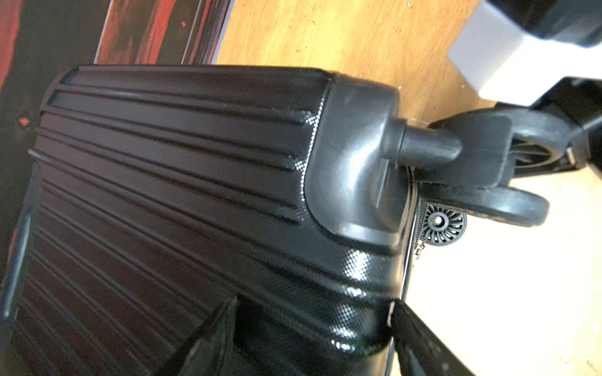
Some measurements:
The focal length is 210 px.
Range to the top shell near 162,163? 4.8 inches
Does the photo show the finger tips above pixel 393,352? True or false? true
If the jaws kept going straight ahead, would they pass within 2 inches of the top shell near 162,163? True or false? false
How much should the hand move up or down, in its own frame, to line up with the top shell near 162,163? 1.8 inches up
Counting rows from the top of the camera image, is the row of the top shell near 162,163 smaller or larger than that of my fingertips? smaller
